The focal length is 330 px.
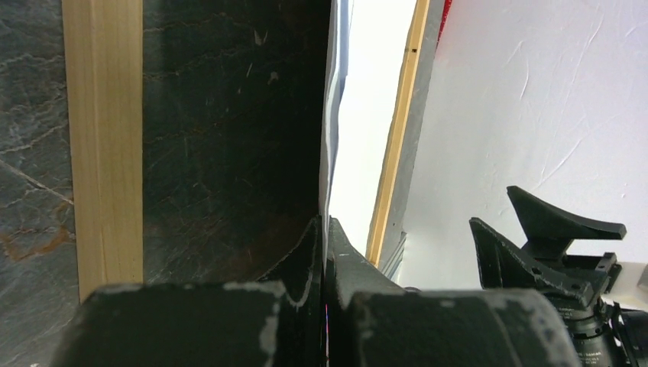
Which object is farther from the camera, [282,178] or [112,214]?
[282,178]

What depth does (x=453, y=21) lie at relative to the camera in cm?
62.3

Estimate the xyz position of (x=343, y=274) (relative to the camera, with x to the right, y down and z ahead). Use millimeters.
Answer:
(4, 23, 85)

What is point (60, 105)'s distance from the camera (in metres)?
0.104

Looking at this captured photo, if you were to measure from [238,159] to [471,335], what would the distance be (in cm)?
17.1

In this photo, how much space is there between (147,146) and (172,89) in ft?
0.084

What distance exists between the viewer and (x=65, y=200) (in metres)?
0.111

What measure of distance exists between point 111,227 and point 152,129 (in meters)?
0.041

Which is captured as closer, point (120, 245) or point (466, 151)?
point (120, 245)

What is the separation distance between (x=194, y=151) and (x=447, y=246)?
709 mm

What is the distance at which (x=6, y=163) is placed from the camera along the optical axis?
0.313ft

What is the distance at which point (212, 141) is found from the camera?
16.5 centimetres

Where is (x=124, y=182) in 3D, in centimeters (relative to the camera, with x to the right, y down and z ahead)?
(-7.6, -0.1, 12.2)

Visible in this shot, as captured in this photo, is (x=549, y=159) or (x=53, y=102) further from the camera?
(x=549, y=159)

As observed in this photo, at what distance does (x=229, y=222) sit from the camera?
0.192 meters

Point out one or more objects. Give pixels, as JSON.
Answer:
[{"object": "thin sheet", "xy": [367, 115]}]

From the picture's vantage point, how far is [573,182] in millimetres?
607

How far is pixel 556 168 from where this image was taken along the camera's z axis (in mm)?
613
